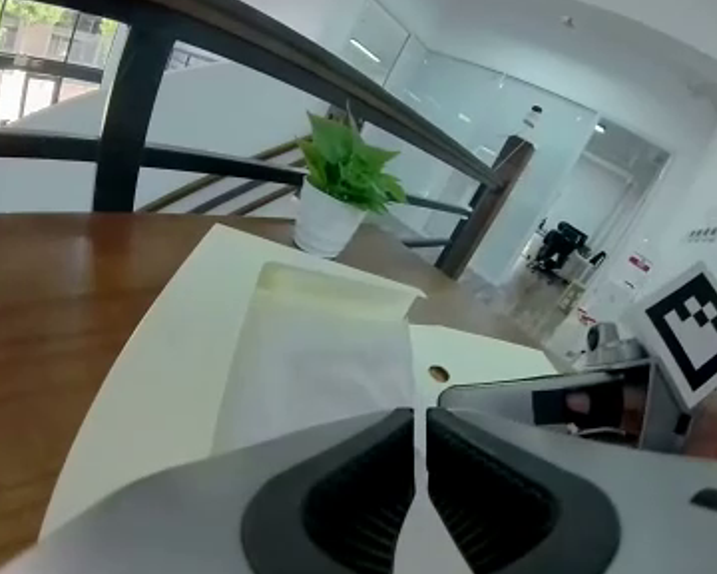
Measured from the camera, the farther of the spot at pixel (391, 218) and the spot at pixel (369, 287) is the spot at pixel (391, 218).
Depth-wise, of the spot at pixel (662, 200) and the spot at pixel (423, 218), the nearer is the spot at pixel (662, 200).
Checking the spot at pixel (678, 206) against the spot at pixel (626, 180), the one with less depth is the spot at pixel (678, 206).
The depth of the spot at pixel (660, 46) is 1.44 meters.
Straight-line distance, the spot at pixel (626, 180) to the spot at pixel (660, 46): 1.50 meters.
